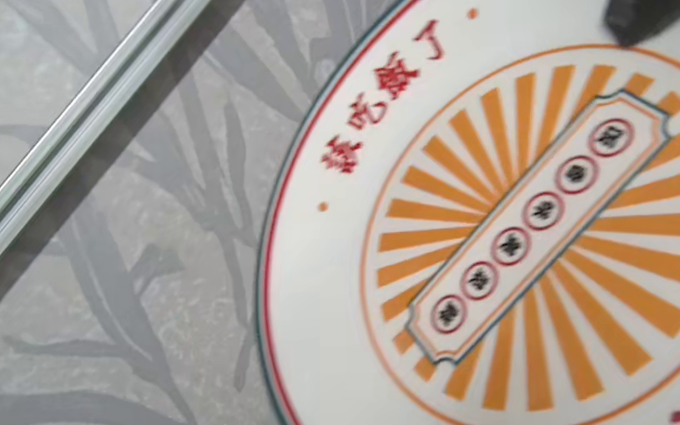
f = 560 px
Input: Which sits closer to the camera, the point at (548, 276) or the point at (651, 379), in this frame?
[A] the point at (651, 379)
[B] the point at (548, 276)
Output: [A]
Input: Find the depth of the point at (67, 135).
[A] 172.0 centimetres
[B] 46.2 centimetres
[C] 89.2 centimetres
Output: [B]
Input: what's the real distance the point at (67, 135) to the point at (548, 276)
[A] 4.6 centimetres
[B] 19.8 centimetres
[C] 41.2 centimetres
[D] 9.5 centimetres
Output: [C]
